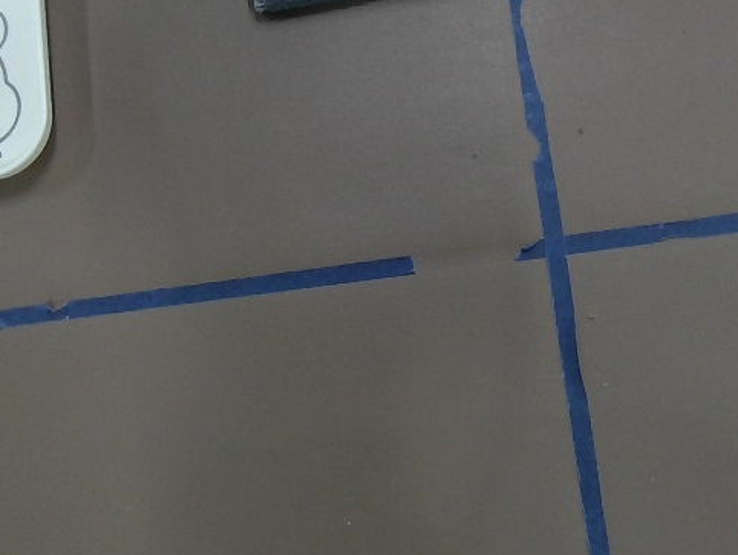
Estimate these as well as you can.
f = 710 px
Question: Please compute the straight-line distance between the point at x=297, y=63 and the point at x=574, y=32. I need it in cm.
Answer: 14.7 centimeters

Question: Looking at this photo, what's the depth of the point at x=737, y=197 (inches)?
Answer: 13.9 inches

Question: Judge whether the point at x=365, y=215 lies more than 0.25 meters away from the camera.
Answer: yes

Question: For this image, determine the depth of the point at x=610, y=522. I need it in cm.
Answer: 34.5 centimeters

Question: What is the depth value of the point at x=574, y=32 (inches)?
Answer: 14.5 inches

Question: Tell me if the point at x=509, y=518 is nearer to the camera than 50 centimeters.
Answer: yes

